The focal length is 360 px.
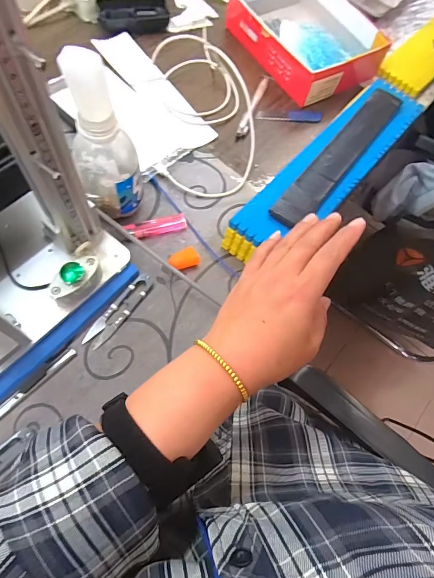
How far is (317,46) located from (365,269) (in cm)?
66.5

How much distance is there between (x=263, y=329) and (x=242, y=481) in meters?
0.152

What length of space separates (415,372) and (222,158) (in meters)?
0.953

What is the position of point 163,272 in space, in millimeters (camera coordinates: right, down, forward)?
(-64, -19, 432)

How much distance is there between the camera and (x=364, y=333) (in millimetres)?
1114

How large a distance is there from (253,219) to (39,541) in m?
0.346

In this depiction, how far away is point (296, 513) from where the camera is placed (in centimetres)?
21.1

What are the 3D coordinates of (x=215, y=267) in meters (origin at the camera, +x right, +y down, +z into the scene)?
(-0.002, -0.025, 0.440)

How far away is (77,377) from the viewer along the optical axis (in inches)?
14.55

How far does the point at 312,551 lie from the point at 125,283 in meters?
0.313

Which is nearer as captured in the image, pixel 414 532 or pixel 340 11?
pixel 414 532

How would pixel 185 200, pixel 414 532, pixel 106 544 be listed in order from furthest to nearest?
pixel 185 200 → pixel 106 544 → pixel 414 532

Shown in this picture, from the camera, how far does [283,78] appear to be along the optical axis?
571 millimetres

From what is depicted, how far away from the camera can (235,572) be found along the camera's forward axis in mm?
185

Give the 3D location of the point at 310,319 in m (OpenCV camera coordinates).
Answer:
(0.072, 0.024, 0.273)

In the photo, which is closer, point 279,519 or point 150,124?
point 279,519

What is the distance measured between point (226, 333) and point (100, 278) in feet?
0.626

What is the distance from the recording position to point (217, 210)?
18.70 inches

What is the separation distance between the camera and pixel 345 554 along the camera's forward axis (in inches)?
6.84

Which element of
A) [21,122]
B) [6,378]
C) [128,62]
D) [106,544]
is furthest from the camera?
[128,62]

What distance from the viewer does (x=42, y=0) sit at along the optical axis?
0.574 meters

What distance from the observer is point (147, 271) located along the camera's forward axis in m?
0.429
